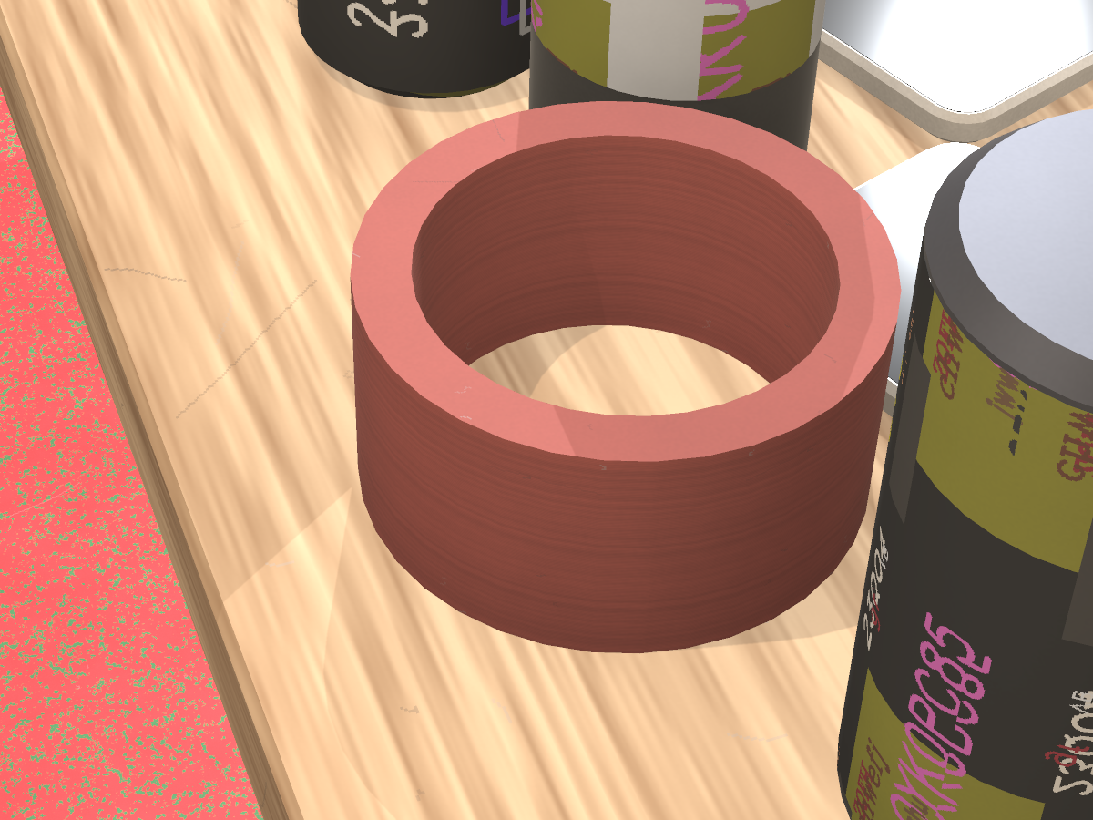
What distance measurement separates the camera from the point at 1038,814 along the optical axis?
372 mm

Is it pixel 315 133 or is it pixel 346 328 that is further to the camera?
pixel 315 133

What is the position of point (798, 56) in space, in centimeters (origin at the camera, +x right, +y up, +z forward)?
(5.0, 7.0, 49.7)

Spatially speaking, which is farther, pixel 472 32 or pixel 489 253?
pixel 472 32

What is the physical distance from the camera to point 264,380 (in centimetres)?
48.8

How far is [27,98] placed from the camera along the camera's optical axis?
554mm

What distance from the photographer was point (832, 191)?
0.46 m

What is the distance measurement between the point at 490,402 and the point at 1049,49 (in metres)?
0.21

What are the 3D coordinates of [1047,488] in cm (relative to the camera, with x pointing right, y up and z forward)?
(6.6, -1.0, 32.9)

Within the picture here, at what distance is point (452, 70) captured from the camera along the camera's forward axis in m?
0.54

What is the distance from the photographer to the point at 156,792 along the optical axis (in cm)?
146.9

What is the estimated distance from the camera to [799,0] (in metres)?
0.49

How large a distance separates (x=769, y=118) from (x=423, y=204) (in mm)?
86

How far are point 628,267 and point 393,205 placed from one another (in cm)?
5.9

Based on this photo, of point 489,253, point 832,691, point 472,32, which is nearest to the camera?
point 832,691

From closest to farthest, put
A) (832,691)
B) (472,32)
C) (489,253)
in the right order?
(832,691)
(489,253)
(472,32)

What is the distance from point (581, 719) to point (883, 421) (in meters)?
0.10

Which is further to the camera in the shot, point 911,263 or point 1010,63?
point 1010,63

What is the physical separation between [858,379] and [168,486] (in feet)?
0.44

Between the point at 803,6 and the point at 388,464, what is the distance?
12.8 cm

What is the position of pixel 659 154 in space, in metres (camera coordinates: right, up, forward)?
(0.021, 0.048, 0.471)

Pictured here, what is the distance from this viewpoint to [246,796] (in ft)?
4.82

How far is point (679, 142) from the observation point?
0.47m
